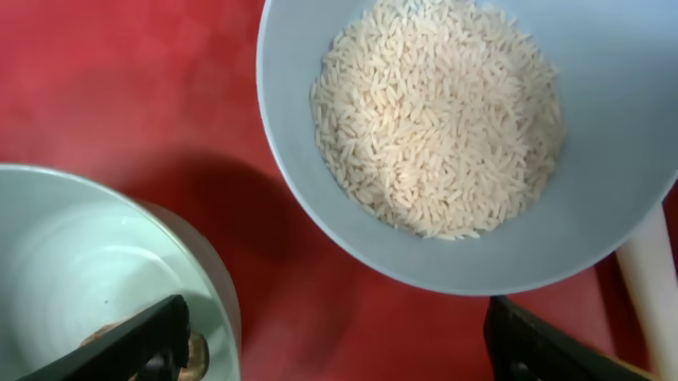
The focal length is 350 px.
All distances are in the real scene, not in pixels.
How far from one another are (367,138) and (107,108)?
0.102 m

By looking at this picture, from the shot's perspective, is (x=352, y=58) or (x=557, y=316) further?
(x=557, y=316)

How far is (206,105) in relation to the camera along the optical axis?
13.5cm

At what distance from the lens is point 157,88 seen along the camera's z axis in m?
0.134

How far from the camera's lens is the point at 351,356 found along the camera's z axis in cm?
14.2

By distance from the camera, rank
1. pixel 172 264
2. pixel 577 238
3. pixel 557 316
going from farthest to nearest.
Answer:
pixel 557 316, pixel 172 264, pixel 577 238

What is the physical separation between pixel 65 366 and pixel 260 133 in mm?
95

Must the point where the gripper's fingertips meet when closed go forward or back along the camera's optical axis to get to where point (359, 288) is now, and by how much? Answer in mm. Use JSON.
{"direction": "forward", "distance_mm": 45}

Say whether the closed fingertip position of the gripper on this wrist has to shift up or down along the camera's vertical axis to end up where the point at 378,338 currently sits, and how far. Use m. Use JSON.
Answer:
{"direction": "down", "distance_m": 0.027}

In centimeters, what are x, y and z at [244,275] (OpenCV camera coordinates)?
(-3.8, 3.4, 13.9)

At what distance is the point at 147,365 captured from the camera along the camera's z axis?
8.1cm

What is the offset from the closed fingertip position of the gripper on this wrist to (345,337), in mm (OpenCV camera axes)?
(4, 27, 46)

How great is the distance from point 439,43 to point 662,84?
67 millimetres

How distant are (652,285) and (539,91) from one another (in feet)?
0.295

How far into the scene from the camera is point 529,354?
0.243 ft

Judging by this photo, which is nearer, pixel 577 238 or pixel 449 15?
pixel 577 238

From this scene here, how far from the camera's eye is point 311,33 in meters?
0.111

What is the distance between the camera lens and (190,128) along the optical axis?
0.443 ft

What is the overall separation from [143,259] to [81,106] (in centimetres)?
6.7

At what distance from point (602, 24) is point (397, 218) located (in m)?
0.090

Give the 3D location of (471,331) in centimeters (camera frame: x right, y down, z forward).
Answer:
(5.6, 5.9, 14.3)

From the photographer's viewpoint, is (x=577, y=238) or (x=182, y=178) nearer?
(x=577, y=238)

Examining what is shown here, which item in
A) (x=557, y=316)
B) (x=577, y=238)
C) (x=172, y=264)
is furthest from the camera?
(x=557, y=316)

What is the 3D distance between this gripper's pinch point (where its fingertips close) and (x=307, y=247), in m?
0.047

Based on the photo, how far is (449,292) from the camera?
8.9 centimetres

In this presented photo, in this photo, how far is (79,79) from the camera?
13.2cm

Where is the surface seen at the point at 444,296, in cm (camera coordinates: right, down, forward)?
(4.4, 4.4, 14.2)
